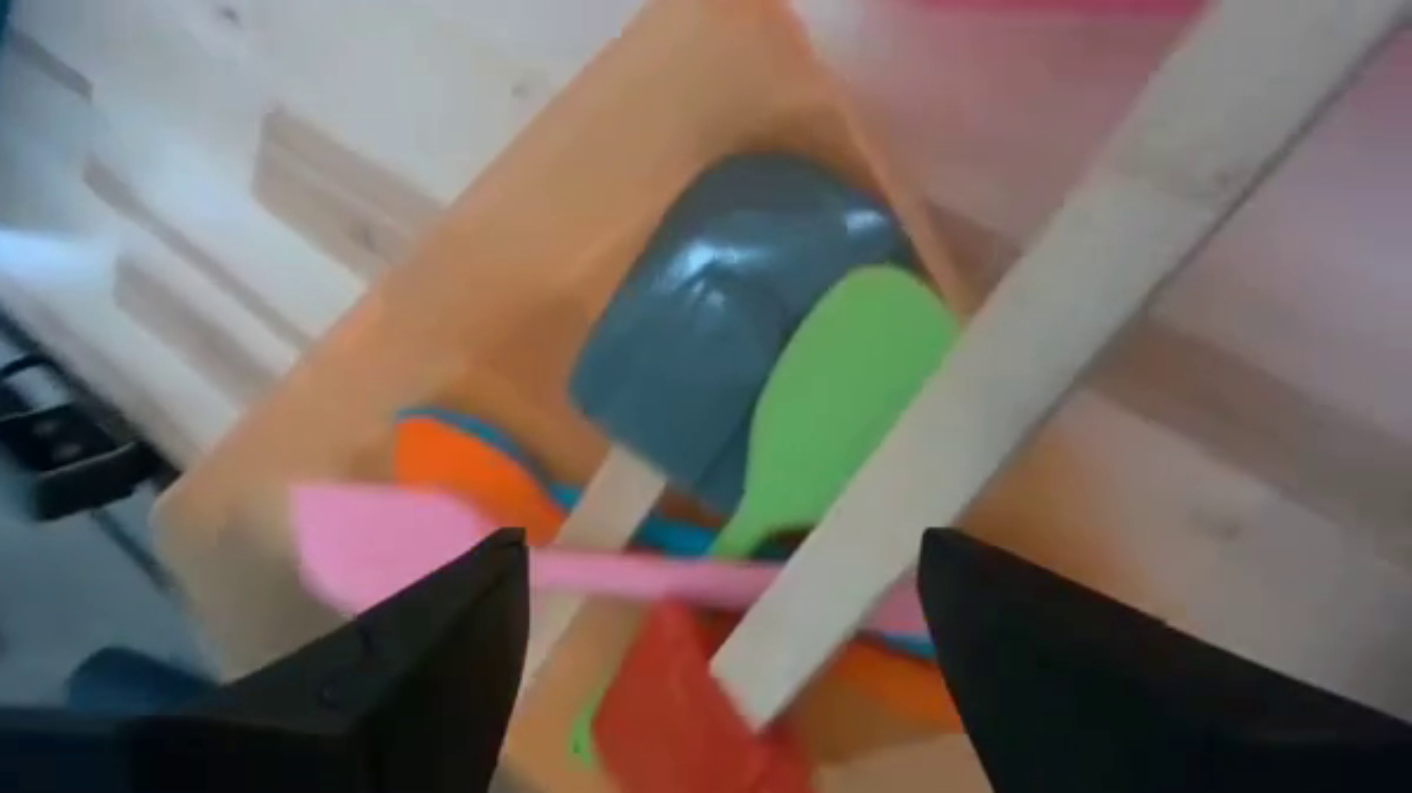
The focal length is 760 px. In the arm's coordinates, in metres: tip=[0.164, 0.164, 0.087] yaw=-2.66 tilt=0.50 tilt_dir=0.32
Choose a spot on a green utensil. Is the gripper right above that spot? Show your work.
Green utensil: at (871, 342)
Spot straight below the gripper: (852, 438)
Offset right in the picture ≈ 0.002 m
Offset up in the picture ≈ 0.021 m
Picture right, in the arm's axes = (cos(yaw), sin(yaw)) = (cos(-2.66), sin(-2.66)) = (-0.886, -0.463)
Picture up, in the arm's axes = (-sin(yaw), cos(yaw)) = (0.463, -0.886)
Move = offset right · picture right + offset up · picture up = 0.002 · (-0.886, -0.463) + 0.021 · (0.463, -0.886) = (0.008, -0.020) m
Goal = tip + move = (0.164, 0.164) + (0.008, -0.020) = (0.172, 0.144) m
Length of the move = √(0.008² + (-0.020)²) = 0.022 m
Lined up (within 0.02 m)? 0.022 ≥ 0.02, so no
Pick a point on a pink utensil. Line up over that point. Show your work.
Pink utensil: at (380, 532)
Spot straight below the gripper: (852, 438)
Offset right in the picture ≈ -0.135 m
Offset up in the picture ≈ -0.045 m
Picture right, in the arm's axes = (cos(yaw), sin(yaw)) = (cos(-2.66), sin(-2.66)) = (-0.886, -0.463)
Picture up, in the arm's axes = (-sin(yaw), cos(yaw)) = (0.463, -0.886)
Move = offset right · picture right + offset up · picture up = -0.135 · (-0.886, -0.463) + (-0.045) · (0.463, -0.886) = (0.099, 0.102) m
Goal = tip + move = (0.164, 0.164) + (0.099, 0.102) = (0.263, 0.266) m
Length of the move = √(0.099² + 0.102²) = 0.142 m
Lined up already (within 0.02 m)? 0.142 ≥ 0.02, so no
